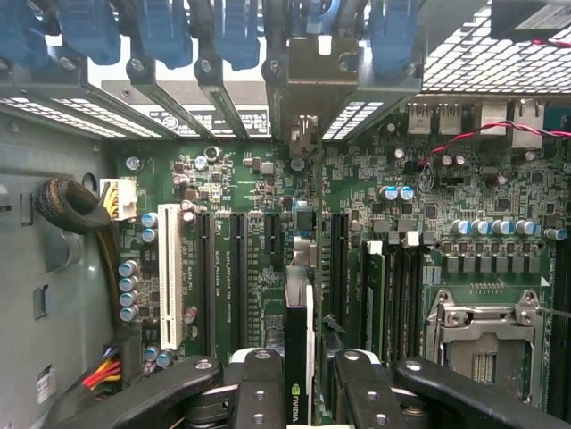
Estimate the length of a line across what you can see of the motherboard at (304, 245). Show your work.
Real size: about 27.6 cm
Opposite edges: (120, 229), (556, 268)
Size in the image = sqrt((556 - 120)^2 + (268 - 229)^2) = 438 px
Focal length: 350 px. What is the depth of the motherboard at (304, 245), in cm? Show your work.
Distance = focal length * real size / size in the image = 350 * 27.6 / 438 = 22.1 cm
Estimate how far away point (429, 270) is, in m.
0.220
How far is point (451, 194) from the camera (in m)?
0.217
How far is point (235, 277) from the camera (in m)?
0.217
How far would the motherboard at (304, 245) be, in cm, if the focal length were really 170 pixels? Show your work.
Distance = focal length * real size / size in the image = 170 * 27.6 / 438 = 10.7 cm
